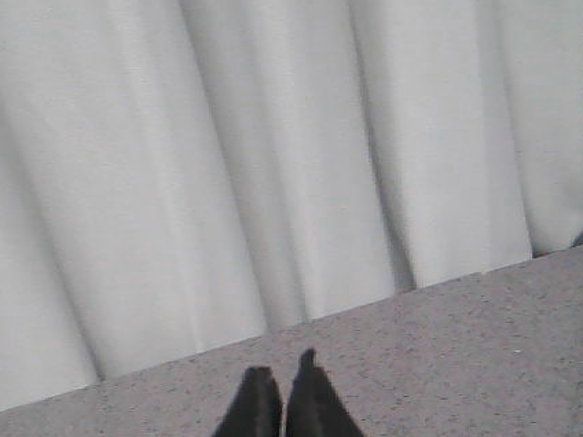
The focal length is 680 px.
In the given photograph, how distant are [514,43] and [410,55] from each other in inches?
5.10

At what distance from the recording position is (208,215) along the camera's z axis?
0.560m

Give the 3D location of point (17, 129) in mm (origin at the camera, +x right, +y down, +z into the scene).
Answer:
(-216, -70, 534)

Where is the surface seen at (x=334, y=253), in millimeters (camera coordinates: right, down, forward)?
(40, 32, 624)

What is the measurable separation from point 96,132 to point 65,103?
32 mm

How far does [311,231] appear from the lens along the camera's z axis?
604 mm

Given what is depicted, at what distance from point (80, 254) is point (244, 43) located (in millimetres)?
228

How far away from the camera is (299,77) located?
546 mm

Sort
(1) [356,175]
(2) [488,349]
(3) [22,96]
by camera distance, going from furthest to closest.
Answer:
(1) [356,175] → (2) [488,349] → (3) [22,96]

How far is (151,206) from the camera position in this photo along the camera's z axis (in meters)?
0.568

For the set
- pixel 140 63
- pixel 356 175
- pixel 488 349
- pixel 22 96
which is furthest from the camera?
pixel 356 175

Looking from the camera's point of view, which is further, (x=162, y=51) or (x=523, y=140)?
(x=523, y=140)

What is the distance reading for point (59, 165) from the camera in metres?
0.555

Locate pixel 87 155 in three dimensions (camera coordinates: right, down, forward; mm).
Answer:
(-167, -51, 555)

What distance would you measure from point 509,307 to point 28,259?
41.7 centimetres

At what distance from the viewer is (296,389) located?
0.335 ft

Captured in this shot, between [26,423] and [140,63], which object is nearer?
[140,63]

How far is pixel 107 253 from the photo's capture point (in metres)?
0.589

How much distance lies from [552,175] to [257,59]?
0.349 m

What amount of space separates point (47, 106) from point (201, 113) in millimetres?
122

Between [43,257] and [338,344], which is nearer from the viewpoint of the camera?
[43,257]

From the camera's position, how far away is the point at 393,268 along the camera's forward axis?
67.3 centimetres

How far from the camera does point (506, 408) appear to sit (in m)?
0.503
